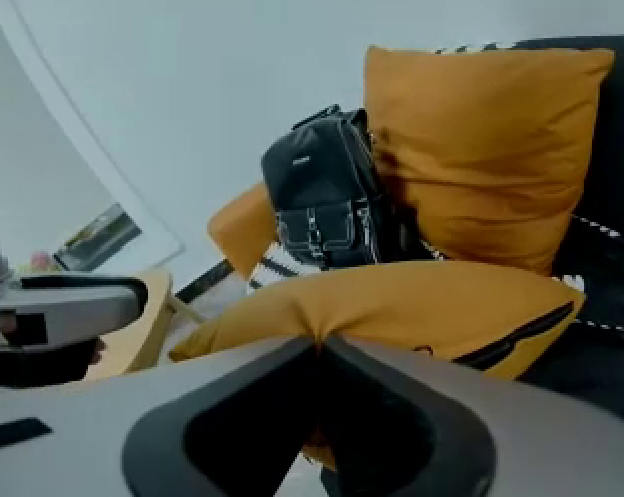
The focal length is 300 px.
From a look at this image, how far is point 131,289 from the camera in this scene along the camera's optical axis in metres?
0.18

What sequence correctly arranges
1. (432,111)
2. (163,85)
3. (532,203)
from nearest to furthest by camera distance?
(532,203) → (432,111) → (163,85)

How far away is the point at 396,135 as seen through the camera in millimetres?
526

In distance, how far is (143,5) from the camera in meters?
0.87

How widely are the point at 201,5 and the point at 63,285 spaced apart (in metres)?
1.21

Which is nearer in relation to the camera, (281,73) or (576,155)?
(576,155)

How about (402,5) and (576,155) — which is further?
(402,5)

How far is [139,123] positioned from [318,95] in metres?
0.76

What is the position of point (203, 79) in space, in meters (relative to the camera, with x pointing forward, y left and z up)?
(1.083, 0.456, 0.681)

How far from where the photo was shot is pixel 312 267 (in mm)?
662

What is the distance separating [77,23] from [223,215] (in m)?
1.06

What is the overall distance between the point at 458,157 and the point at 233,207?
1.790 feet

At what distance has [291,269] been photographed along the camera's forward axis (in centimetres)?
70.5

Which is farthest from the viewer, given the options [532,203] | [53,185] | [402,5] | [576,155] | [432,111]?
[53,185]

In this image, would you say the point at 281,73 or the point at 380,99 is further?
the point at 281,73

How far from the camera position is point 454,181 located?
44.2cm

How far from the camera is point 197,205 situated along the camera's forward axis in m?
1.35

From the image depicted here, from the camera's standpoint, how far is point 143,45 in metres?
0.95

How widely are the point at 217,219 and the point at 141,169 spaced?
2.351 ft

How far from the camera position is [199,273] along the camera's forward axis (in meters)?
1.52

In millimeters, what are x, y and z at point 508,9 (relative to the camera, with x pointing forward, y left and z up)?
(347, -329, 382)

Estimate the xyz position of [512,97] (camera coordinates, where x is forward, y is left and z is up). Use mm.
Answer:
(303, -252, 180)

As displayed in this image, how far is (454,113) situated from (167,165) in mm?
1197
